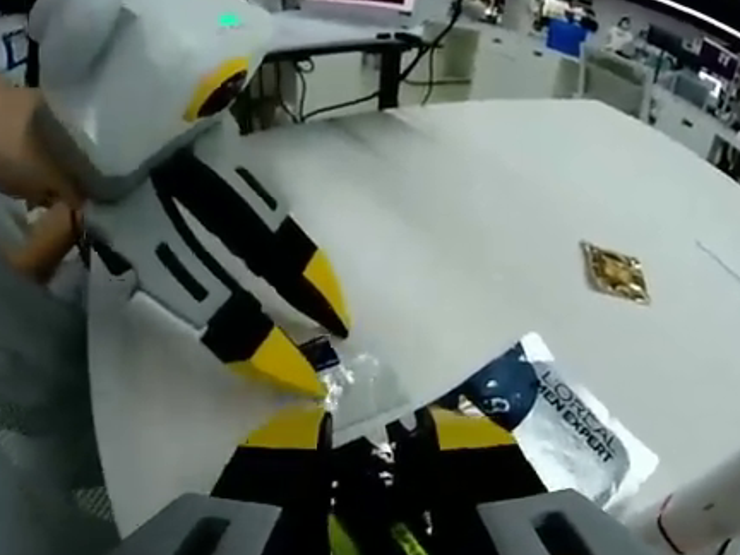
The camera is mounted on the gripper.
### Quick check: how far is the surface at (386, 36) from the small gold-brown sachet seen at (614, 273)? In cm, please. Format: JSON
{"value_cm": 33.7}

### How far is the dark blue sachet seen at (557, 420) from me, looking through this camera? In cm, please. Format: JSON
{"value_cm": 16.5}

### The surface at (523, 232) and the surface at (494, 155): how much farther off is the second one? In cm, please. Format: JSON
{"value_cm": 11.6}

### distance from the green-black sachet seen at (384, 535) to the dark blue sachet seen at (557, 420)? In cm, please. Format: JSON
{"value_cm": 10.7}

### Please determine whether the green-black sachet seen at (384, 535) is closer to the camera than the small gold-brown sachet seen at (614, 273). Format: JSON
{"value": true}

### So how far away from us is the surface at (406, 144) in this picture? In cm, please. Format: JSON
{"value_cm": 41.3}

